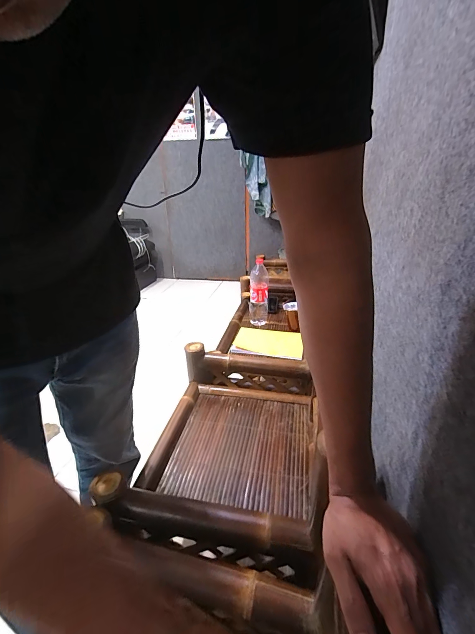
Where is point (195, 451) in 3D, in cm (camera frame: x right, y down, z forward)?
(-12.1, 38.9, 87.9)

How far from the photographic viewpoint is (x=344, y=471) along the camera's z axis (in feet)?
1.077

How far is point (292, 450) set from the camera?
852mm

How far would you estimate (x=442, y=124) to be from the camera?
342mm

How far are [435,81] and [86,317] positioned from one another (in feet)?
1.933

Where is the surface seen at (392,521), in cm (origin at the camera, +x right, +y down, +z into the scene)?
(16.2, 21.4, 31.8)

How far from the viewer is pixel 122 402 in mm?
659

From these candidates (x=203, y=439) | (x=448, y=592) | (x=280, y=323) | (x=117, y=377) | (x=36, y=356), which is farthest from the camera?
(x=280, y=323)

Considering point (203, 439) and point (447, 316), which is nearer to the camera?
point (447, 316)

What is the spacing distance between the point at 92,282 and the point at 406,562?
529 mm

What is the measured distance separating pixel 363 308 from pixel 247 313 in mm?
1254

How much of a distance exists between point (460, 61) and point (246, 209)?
2488 mm

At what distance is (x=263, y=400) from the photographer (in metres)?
1.044

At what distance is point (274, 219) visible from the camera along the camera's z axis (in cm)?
267.6

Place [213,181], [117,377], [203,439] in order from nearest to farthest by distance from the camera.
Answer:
[117,377]
[203,439]
[213,181]

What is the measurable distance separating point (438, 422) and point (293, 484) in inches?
22.28

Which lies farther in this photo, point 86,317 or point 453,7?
point 86,317

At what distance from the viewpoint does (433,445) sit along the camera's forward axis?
0.303 metres

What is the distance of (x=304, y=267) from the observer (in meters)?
0.291

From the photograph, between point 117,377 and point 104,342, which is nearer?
point 104,342

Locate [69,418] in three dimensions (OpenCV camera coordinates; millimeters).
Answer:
(-348, 209, 628)

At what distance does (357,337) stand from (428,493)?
0.583ft

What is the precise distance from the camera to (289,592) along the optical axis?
479 mm
